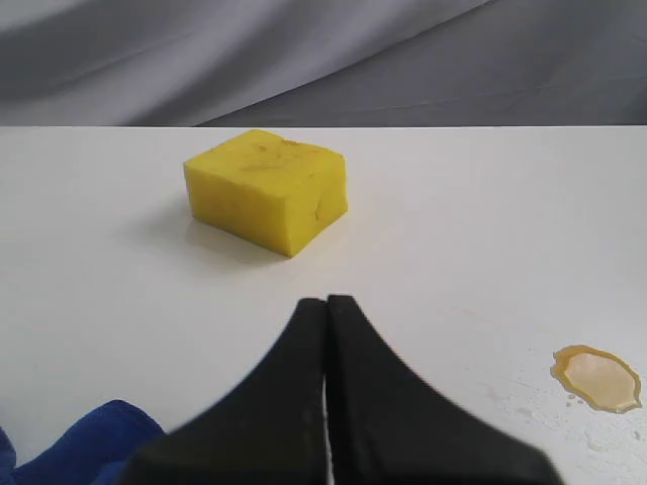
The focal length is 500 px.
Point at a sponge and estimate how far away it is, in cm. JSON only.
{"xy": [266, 188], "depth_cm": 42.0}
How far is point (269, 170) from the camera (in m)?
0.449
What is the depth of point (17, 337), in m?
0.370
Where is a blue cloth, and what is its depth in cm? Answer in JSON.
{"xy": [91, 445], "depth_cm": 25.2}
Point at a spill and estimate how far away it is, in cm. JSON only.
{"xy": [598, 378], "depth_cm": 32.4}
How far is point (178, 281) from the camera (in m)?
0.417
